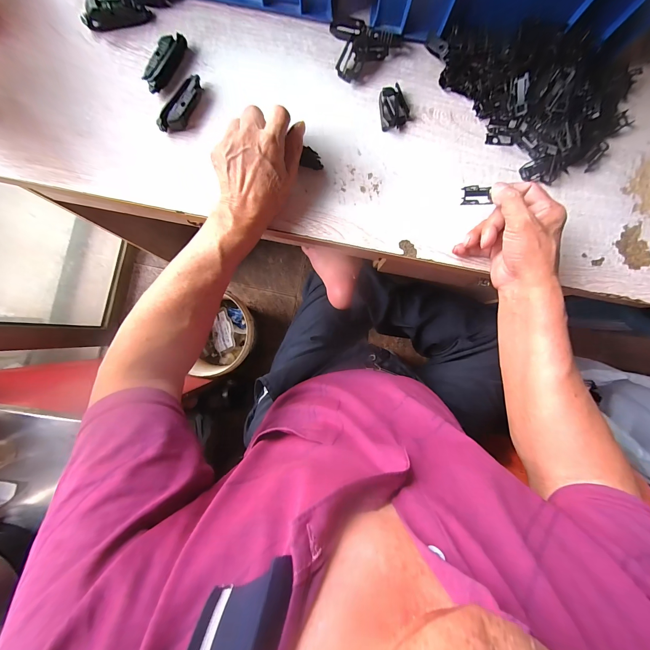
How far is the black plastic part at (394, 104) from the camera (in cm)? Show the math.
Edges: (395, 84), (401, 129)
Physical size ~ 5.9 cm
Size in pixels = sqrt((401 - 395)**2 + (129 - 84)**2) = 45 px
Focal length ~ 300 px
Depth = focal length * physical size / size in pixels = 300 * 5.9 / 45 = 39.3 cm
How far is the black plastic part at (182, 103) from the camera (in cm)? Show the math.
Edges: (196, 74), (167, 132)
Physical size ~ 8.0 cm
Size in pixels = sqrt((196 - 167)**2 + (132 - 74)**2) = 65 px
Depth = focal length * physical size / size in pixels = 300 * 8.0 / 65 = 36.9 cm
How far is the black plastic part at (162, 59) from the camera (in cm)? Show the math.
Edges: (179, 33), (150, 91)
Physical size ~ 8.1 cm
Size in pixels = sqrt((179 - 150)**2 + (91 - 33)**2) = 65 px
Depth = focal length * physical size / size in pixels = 300 * 8.1 / 65 = 37.4 cm
